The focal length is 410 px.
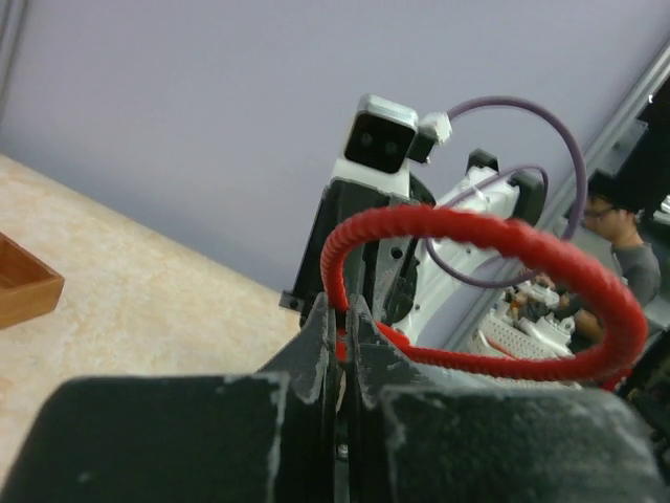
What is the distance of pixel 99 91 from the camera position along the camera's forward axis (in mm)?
741

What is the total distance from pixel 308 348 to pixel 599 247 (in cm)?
104.1

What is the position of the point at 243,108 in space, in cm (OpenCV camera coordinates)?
(-17.7, -26.2, 74.4)

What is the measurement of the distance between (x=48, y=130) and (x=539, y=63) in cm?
90.9

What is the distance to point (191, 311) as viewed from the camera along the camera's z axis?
2.021ft

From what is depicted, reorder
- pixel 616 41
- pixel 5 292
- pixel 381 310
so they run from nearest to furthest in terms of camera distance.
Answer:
pixel 381 310
pixel 5 292
pixel 616 41

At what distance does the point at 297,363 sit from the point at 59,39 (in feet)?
2.925

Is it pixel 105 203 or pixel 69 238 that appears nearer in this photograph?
pixel 69 238

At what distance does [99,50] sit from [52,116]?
6.16 inches

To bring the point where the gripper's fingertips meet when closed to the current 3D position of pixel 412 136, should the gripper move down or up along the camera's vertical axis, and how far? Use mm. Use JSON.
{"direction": "up", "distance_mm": 95}

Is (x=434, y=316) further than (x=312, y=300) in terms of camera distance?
Yes

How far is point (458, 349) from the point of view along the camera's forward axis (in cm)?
90.8

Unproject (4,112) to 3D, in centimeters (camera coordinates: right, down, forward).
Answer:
(-62.8, -26.1, 75.7)

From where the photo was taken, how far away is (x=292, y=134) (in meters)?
0.756

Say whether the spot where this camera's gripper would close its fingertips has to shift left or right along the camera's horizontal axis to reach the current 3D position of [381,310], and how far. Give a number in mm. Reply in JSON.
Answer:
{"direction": "right", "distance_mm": 22}

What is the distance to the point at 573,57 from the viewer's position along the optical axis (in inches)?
27.91

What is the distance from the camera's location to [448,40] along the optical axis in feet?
2.308

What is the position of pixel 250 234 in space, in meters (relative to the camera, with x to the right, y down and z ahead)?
(-0.179, -0.036, 0.815)

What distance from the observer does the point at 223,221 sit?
2.653ft

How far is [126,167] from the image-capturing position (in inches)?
30.72

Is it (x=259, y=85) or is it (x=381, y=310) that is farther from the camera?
(x=259, y=85)

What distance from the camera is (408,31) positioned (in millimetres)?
700

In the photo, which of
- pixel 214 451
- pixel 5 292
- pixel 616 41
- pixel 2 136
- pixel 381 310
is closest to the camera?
pixel 214 451

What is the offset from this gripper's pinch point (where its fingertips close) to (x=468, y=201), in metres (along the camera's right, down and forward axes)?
(0.147, -0.077, 0.322)

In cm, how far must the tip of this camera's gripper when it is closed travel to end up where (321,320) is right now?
3.5

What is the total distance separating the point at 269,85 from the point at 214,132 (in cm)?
13.5

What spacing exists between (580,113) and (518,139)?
116mm
